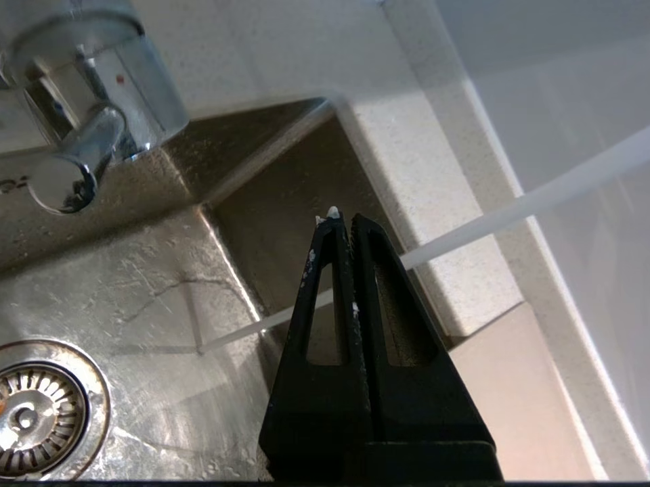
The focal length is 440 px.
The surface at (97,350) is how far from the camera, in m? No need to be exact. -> 0.37m
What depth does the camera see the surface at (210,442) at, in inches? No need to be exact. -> 17in
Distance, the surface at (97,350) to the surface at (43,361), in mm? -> 42mm
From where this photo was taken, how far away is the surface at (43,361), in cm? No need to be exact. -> 34cm
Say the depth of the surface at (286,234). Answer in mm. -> 441mm
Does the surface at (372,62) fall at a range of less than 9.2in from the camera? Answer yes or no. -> No
